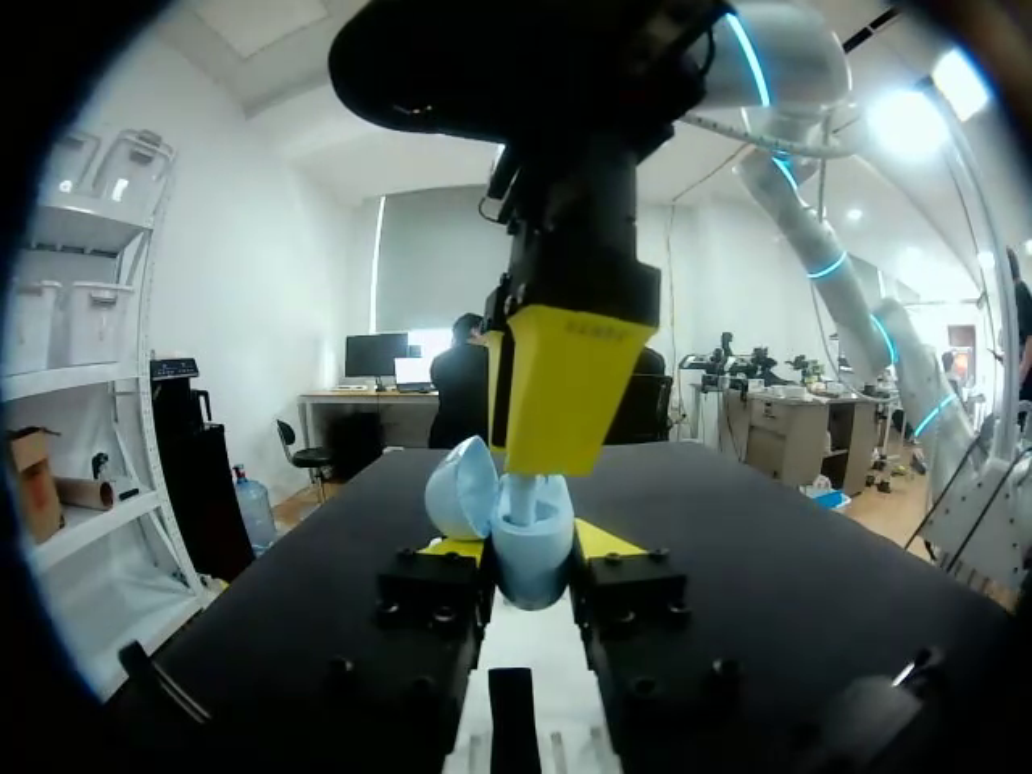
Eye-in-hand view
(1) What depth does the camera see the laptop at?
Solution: Approximately 221.4 centimeters
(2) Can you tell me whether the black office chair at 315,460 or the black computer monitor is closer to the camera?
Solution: The black office chair
